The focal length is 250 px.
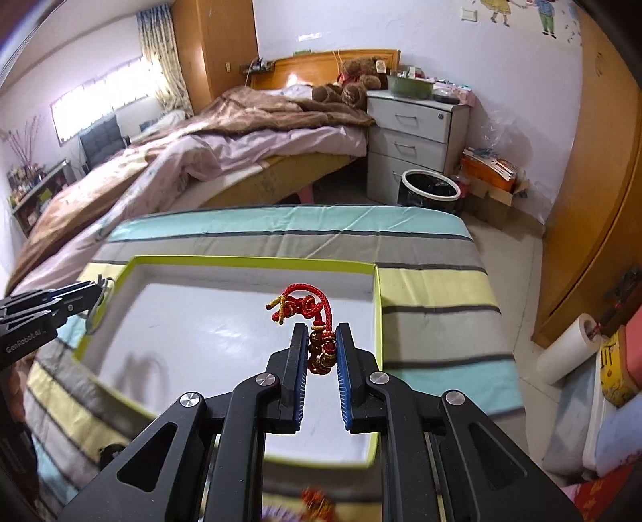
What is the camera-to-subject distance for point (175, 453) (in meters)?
0.040

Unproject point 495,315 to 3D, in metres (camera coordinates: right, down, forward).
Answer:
(0.166, 0.043, 0.187)

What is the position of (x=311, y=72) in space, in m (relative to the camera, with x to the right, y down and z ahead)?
(-0.052, -1.440, 1.378)

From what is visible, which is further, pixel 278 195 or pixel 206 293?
pixel 278 195

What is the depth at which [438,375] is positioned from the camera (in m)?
0.159

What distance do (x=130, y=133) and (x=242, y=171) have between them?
230.8 cm

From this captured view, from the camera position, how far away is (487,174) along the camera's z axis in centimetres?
92.6

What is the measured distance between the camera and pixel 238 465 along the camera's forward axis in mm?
40

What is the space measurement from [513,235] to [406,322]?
129.6 cm

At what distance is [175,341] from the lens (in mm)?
193

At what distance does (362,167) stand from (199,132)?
0.867 m

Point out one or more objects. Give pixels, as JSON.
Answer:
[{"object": "red cord bracelet", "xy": [305, 307]}]

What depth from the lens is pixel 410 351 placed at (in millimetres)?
176

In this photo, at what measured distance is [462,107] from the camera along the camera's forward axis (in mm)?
800

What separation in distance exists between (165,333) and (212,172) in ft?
2.167

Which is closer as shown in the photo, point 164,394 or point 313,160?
point 164,394

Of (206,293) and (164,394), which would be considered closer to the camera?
(164,394)

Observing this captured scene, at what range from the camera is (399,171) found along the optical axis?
1.058 metres
